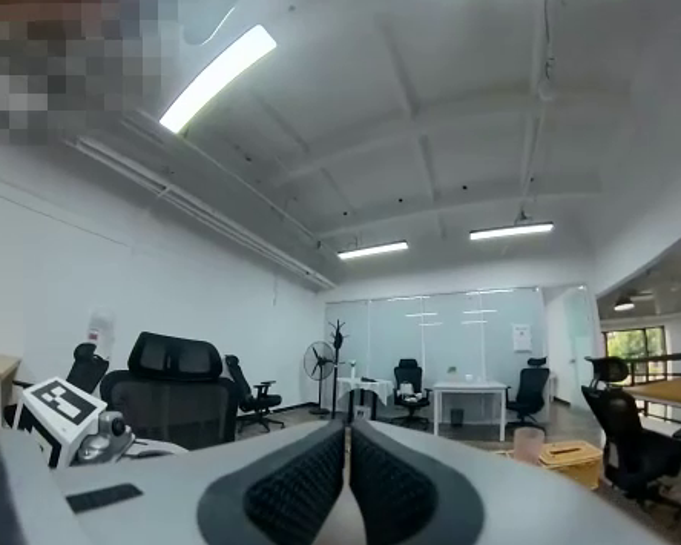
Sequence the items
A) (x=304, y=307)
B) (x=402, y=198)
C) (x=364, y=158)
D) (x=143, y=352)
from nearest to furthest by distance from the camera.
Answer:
1. (x=143, y=352)
2. (x=364, y=158)
3. (x=402, y=198)
4. (x=304, y=307)

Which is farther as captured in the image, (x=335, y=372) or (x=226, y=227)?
(x=335, y=372)

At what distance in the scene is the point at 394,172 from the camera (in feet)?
11.037

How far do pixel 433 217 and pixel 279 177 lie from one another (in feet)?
8.673

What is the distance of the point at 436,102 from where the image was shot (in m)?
2.278

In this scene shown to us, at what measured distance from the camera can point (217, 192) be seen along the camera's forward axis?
3094mm

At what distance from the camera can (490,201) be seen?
3174mm

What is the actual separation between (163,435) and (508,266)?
4.848m

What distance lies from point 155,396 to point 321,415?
12.408ft

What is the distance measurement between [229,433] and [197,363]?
317 millimetres

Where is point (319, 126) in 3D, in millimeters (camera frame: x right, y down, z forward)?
(-266, -1853, 2758)

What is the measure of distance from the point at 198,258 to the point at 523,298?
5212 millimetres

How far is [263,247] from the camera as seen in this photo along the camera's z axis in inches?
140.94

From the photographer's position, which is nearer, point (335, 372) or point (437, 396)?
point (437, 396)

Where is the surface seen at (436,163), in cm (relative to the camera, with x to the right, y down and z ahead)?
(133.6, -157.8, 306.4)

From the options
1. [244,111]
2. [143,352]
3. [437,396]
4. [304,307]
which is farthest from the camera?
[304,307]

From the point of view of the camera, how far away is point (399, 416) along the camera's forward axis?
3.423m

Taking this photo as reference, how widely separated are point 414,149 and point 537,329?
340.8 cm

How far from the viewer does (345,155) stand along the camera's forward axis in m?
2.920

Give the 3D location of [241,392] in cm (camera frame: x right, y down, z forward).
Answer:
(-138.8, 161.4, 278.9)

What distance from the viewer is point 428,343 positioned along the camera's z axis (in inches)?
151.75

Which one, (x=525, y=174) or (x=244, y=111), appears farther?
(x=525, y=174)

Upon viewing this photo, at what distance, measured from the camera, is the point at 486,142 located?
256.6 cm
